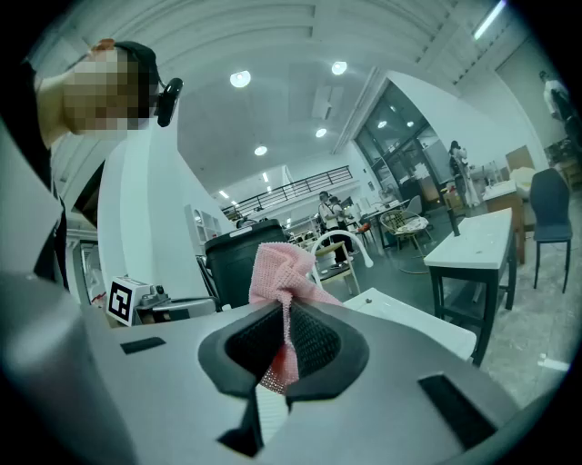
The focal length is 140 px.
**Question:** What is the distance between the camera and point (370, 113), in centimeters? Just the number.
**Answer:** 371

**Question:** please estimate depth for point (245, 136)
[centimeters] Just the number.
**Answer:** 407

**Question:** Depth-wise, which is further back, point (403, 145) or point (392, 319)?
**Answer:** point (403, 145)

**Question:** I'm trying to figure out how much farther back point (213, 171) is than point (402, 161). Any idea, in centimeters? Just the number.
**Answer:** 117

